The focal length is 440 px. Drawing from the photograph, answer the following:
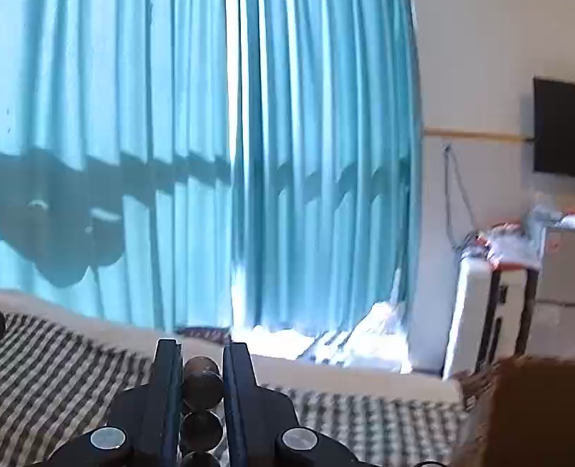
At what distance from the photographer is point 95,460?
64 mm

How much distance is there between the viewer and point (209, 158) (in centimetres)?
204.2

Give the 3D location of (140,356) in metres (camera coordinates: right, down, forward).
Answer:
(-0.198, 0.170, 0.566)

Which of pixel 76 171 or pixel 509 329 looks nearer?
pixel 76 171

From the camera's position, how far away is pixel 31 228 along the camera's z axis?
41.42 inches

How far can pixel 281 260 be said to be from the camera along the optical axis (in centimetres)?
241.1

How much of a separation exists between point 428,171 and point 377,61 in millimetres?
601

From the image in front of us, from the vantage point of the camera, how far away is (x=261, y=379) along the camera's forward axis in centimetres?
56.1

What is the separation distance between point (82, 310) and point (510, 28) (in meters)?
2.194

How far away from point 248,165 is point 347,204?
0.555m

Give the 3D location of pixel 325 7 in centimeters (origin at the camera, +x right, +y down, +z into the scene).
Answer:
(24.5, -118.7, 212.3)

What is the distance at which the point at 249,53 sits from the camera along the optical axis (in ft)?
7.283

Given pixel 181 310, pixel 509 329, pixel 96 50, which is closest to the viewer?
pixel 96 50

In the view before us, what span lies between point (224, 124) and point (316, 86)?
0.523 metres

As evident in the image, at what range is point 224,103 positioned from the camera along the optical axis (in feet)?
7.086

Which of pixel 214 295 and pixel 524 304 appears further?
pixel 214 295

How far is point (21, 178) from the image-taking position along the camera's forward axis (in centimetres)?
99.8

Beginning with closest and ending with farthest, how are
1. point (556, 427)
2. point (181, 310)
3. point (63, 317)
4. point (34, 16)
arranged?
point (556, 427)
point (63, 317)
point (34, 16)
point (181, 310)

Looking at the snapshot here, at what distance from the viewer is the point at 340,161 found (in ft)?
7.326

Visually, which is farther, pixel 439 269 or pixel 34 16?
pixel 439 269

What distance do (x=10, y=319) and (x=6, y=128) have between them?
58.9 cm

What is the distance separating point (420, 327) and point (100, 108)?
5.821ft

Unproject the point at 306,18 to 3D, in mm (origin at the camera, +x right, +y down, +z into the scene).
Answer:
(144, -1142, 2165)
